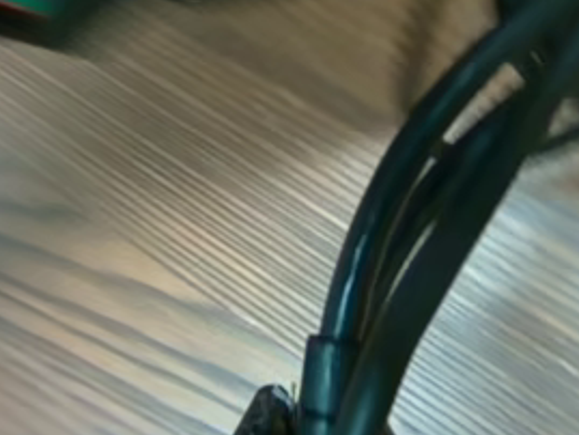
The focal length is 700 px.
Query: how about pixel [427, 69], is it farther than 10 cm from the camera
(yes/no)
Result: Yes.
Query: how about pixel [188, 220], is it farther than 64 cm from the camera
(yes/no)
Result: No.
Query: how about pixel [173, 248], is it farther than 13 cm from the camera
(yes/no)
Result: Yes.
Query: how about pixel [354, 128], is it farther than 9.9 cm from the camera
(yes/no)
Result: Yes.
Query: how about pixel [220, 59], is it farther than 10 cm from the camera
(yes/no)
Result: Yes.
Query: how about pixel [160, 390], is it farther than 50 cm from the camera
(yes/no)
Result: No.
